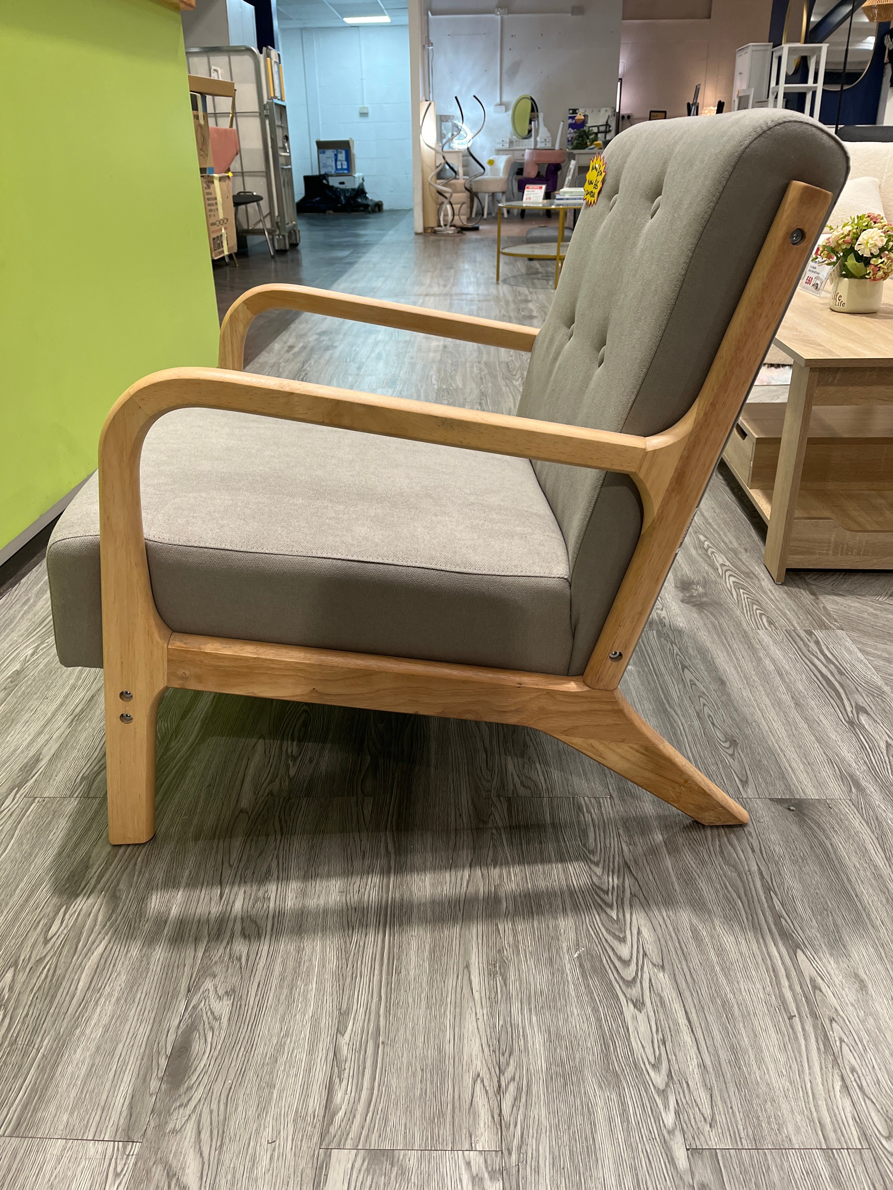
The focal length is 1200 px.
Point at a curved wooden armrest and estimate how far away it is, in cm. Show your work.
Location: (289, 406)
Opposite edges: (99, 515), (671, 434)
Size in pixels = √((671 − 99)² + (515 − 434)²) = 578 px
Actual size ≈ 55.5 cm
Distance from the camera = focal length × actual size / size in pixels = 1200 × 55.5 / 578 = 115.2 cm
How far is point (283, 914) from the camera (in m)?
1.28
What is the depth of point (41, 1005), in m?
1.18
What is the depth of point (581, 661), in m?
1.30
